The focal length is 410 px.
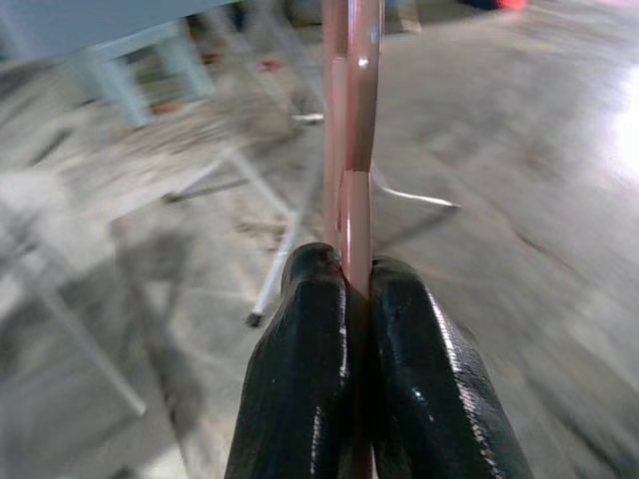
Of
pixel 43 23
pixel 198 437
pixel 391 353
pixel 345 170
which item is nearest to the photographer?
pixel 391 353

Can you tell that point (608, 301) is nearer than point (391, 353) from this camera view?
No

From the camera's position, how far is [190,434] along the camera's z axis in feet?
2.63

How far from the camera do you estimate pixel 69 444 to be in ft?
2.64

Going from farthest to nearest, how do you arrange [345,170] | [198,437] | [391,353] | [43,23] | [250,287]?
1. [250,287]
2. [198,437]
3. [43,23]
4. [345,170]
5. [391,353]

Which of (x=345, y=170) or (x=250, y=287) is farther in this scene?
(x=250, y=287)

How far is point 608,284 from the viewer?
3.130ft

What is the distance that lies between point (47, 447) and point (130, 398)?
190 mm

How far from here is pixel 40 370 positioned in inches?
34.74

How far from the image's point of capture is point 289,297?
7.0 centimetres

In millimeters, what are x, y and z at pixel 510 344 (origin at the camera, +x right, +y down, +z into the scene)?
(396, 227, 875)

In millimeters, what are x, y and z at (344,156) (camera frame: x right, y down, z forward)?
(4, -18, 87)

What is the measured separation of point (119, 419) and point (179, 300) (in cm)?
27.5

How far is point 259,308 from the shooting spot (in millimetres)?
919

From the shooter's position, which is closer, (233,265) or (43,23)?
(43,23)

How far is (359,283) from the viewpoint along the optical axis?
78mm

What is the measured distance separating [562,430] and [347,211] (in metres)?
0.91

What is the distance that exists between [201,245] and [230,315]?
236mm

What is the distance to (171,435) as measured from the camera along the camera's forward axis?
0.80m

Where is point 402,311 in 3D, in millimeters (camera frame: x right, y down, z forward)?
(13, 12, 67)

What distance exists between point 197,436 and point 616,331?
0.91 meters

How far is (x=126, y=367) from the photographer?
88.2cm

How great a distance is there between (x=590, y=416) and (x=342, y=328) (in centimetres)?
95.3
